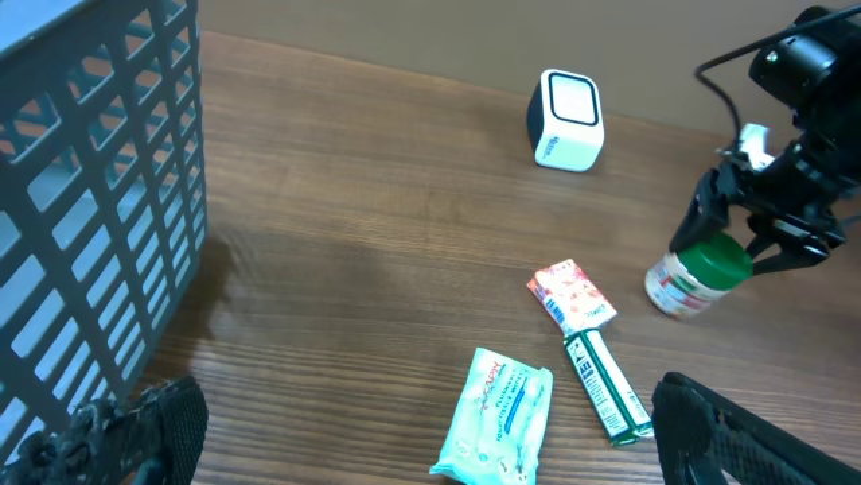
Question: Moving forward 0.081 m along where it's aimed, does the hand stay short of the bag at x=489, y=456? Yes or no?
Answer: Yes.

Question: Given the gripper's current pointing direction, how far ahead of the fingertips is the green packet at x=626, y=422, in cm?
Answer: That'd be 18.3 cm.

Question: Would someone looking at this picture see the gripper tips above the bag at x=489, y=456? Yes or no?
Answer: Yes.

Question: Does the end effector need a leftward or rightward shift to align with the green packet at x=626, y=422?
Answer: Hmm, right.

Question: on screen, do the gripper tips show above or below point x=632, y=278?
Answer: The gripper tips appear below point x=632, y=278 in the image.

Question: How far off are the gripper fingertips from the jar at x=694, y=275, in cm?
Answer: approx 42.3 cm

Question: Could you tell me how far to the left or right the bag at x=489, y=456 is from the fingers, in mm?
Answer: About 40 mm right, I think.

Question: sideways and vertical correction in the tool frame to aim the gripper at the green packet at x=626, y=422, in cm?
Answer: It's 15.8 cm right and 21.4 cm down.

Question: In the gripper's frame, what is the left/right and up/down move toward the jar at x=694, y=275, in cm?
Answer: Shift 25.9 cm right and 14.5 cm down.

